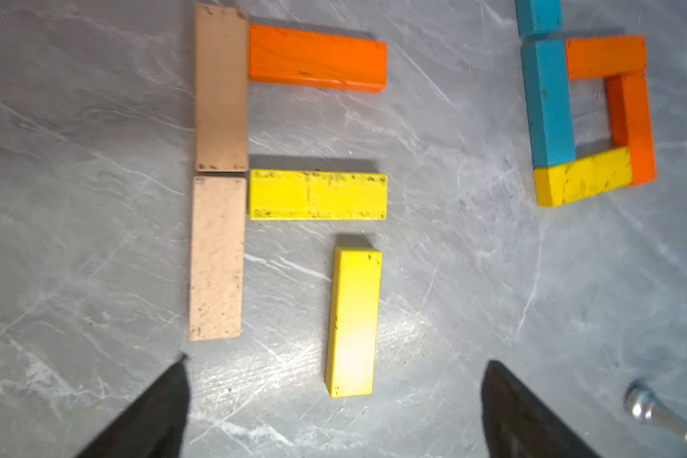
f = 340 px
The short yellow bar @ (317, 195), relative to the gripper: left side or right side?
a: right
b: left
Answer: b
Give the sideways, vertical and forward/back distances from the fingertips to the short orange bar @ (317, 58).
a: left 1 cm, then up 6 cm, then forward 16 cm
b: left 1 cm, then down 6 cm, then forward 16 cm
Answer: a
How far is the short yellow bar @ (317, 195) beyond where the jaws currently end, along the gripper axis?
a: 8 cm
b: 12 cm
Answer: b
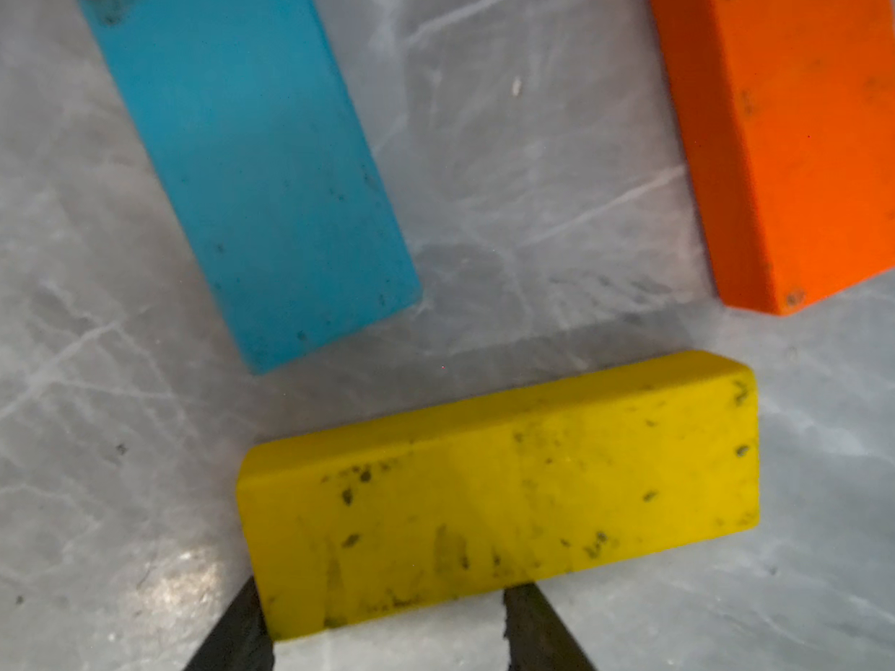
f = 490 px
The yellow block @ (502, 496), relative to the gripper: left side or right side?
a: left
b: right
Answer: b
